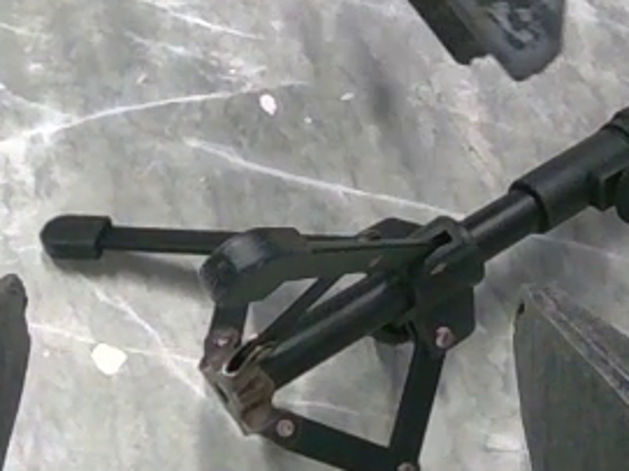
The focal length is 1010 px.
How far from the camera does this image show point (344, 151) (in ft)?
1.164

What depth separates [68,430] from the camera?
308mm

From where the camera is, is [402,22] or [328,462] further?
[402,22]

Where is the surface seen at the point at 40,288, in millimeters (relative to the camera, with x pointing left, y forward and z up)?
(88, 325, -17)

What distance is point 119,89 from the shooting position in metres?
0.356

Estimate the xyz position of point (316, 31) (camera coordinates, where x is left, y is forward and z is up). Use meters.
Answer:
(-0.001, 0.373, 0.076)

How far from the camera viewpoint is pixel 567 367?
0.395 ft

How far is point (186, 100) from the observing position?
35.7cm

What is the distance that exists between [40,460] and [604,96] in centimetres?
23.5

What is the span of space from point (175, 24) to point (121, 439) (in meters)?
0.153

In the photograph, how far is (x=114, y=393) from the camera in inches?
12.36

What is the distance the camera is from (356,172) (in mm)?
352

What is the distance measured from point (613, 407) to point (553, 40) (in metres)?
0.128

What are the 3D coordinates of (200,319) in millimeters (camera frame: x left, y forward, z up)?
(37, 326, -27)

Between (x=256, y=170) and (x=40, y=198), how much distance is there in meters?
0.073

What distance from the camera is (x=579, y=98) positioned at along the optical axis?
1.223 ft

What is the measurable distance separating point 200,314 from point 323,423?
53 millimetres

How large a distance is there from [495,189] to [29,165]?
162 mm

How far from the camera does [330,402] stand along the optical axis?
32.0cm
